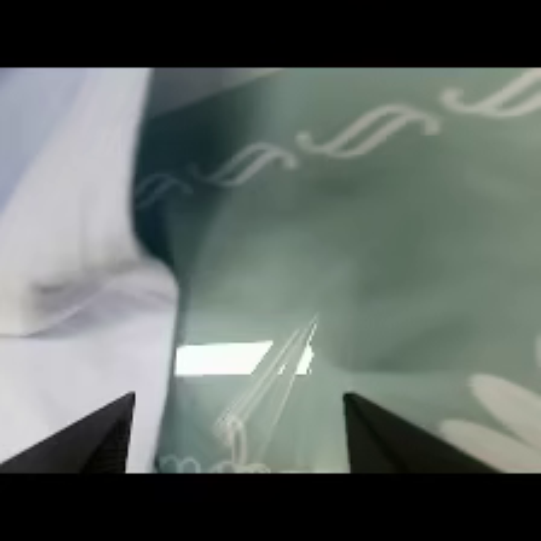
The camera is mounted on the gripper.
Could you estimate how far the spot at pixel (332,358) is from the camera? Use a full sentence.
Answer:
The depth at the spot at pixel (332,358) is 18.3 cm.
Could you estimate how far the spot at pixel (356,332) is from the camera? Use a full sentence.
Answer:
The depth at the spot at pixel (356,332) is 17.2 cm.
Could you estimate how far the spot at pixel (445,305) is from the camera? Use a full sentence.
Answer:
The depth at the spot at pixel (445,305) is 15.2 cm.
